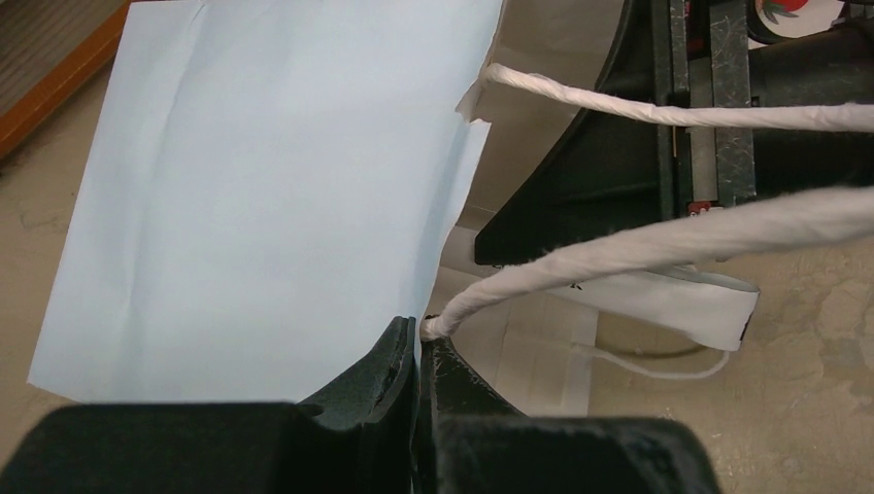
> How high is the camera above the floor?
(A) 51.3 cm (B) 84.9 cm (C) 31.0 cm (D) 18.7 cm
C
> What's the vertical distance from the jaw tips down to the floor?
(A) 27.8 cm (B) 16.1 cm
B
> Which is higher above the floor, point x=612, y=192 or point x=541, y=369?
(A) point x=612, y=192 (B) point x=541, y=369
A
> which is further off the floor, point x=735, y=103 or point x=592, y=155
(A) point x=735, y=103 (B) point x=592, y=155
A
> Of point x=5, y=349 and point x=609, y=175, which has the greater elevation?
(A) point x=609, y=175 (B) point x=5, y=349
A
